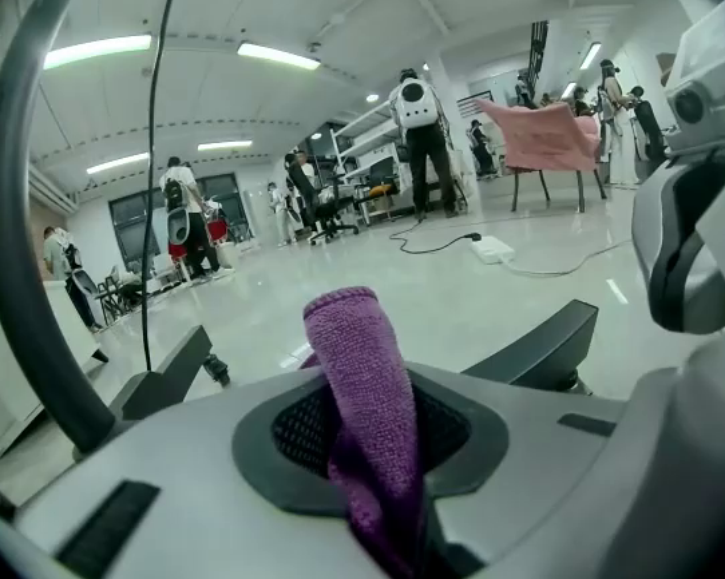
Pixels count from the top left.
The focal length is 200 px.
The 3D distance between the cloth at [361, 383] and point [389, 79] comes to 534.0 cm.
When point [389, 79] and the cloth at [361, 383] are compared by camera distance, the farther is point [389, 79].
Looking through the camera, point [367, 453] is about 7.6 cm away.
